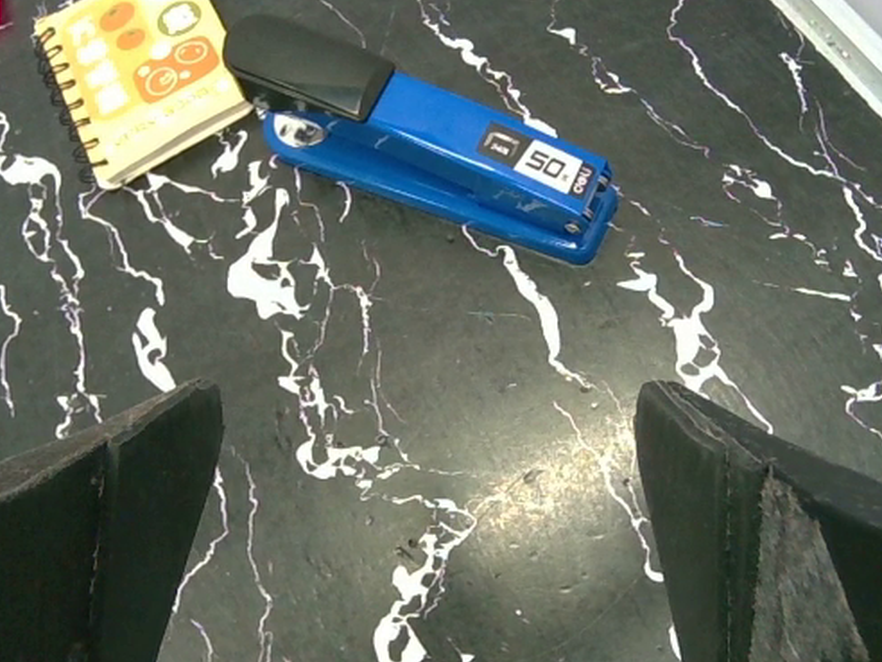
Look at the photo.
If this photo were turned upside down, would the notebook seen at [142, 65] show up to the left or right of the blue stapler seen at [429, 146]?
Right.

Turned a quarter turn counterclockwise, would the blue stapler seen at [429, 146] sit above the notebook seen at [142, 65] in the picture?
Yes.

